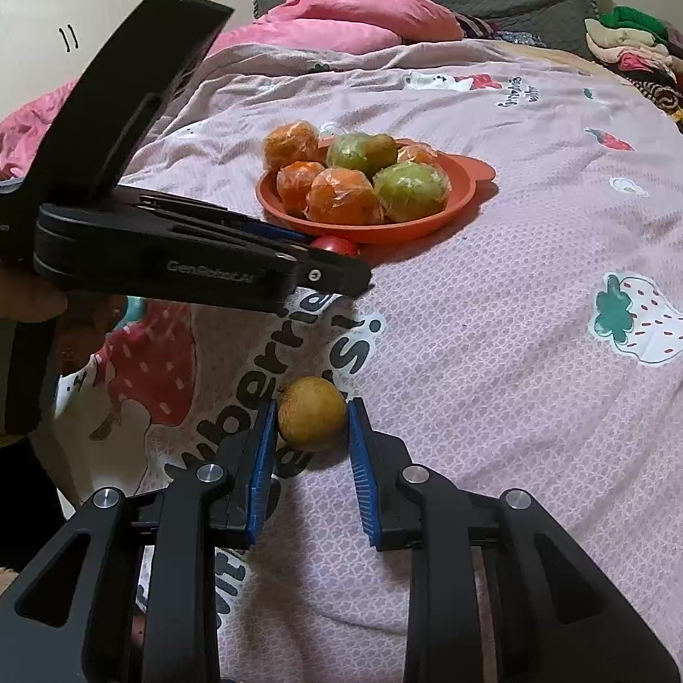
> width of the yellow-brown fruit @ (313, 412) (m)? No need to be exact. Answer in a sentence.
The yellow-brown fruit @ (313, 412) has a width of 0.02 m.
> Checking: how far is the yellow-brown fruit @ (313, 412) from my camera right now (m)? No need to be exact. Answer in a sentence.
From the lens, the yellow-brown fruit @ (313, 412) is about 0.11 m away.
